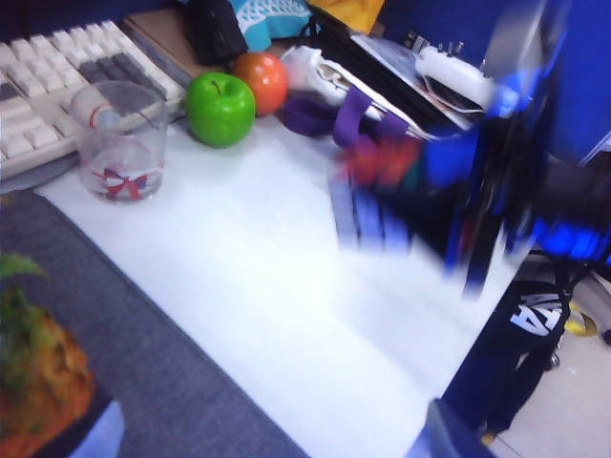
### Please check if the green apple at (x=220, y=102)'s width goes beyond 20 cm.
no

### How much distance separates the camera from the green apple at (x=220, y=102) in centimeters?
about 47.1 cm

